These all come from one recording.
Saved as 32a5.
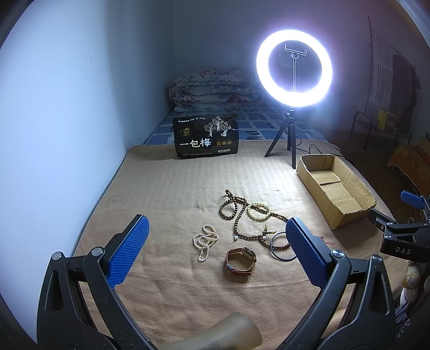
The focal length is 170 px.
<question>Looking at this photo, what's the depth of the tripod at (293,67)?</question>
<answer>0.402 m</answer>
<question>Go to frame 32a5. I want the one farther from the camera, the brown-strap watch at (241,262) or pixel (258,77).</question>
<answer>pixel (258,77)</answer>
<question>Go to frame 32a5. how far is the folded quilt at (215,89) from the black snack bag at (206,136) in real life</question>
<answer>0.746 m</answer>
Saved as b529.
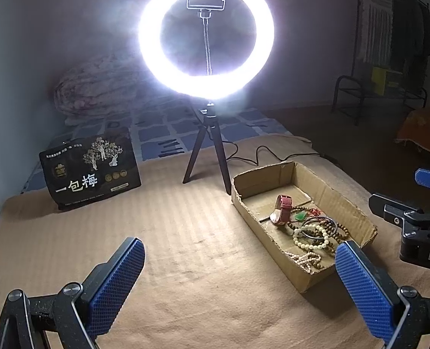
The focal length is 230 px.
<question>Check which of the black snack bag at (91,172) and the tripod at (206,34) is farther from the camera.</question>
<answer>the black snack bag</answer>
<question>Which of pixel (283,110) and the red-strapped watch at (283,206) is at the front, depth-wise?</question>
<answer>the red-strapped watch at (283,206)</answer>
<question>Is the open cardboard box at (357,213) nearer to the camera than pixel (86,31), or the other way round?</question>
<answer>the open cardboard box at (357,213)</answer>
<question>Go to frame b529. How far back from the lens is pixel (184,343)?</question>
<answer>0.260 m</answer>
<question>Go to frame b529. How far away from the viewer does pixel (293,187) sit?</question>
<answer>0.526 m</answer>
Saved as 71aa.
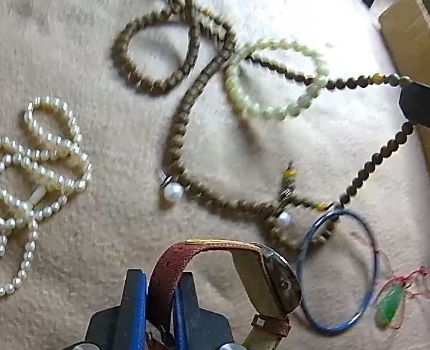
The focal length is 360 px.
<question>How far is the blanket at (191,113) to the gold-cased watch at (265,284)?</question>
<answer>0.102 m</answer>
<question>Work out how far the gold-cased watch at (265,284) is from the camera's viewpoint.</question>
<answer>0.130 m</answer>
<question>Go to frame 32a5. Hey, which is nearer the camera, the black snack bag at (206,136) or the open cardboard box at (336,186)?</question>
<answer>the open cardboard box</answer>
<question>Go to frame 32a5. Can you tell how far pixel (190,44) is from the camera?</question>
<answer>1.267 m</answer>
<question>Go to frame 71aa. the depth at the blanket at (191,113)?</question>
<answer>0.194 m</answer>
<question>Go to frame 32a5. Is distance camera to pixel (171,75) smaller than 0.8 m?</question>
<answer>no</answer>
